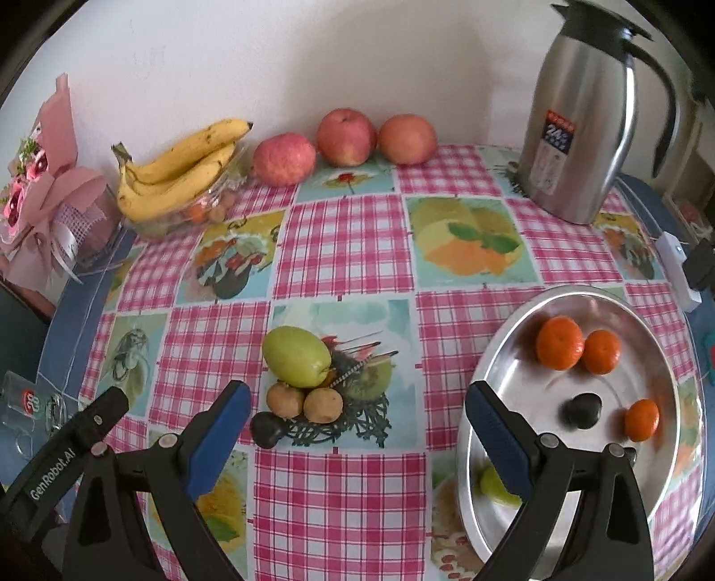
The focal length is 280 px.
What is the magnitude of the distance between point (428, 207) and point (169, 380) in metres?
0.309

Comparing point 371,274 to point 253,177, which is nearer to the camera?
point 371,274

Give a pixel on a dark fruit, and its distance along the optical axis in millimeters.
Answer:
(581, 410), 137 millimeters

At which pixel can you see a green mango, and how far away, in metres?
(297, 356), 0.172 metres

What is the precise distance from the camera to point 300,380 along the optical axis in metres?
0.172

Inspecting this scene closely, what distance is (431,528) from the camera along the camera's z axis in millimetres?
134

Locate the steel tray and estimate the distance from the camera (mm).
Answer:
(505, 358), 167 mm

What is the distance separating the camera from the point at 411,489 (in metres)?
0.151

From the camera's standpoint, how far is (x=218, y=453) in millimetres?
76

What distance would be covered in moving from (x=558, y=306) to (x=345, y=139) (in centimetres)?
28.3

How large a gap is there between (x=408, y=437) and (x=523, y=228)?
22.9 cm

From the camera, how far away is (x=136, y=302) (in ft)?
0.855

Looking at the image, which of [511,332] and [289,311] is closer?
[511,332]

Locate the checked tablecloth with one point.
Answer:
(344,242)

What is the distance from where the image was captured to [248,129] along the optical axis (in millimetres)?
266

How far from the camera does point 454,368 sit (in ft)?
0.611

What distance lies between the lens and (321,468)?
0.165 m

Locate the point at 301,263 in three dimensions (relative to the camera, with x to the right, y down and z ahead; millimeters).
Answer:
(-51, -41, 248)

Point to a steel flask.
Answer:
[581, 121]

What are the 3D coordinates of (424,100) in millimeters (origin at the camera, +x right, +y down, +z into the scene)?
(91, -277, 283)

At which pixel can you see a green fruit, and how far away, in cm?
[494,485], 12.5 cm

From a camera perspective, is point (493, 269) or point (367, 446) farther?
point (493, 269)

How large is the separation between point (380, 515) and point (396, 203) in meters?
0.279
